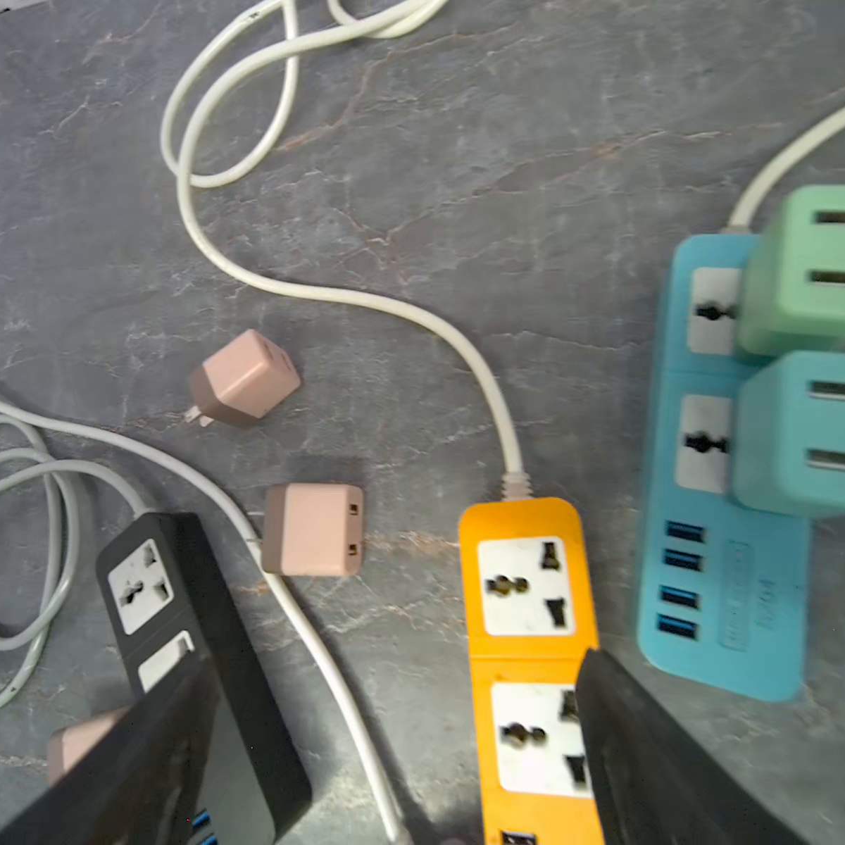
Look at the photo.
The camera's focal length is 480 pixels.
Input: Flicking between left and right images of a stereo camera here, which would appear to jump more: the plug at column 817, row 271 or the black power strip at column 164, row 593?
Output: The plug.
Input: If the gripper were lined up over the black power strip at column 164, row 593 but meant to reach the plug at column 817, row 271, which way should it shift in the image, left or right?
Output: Right.
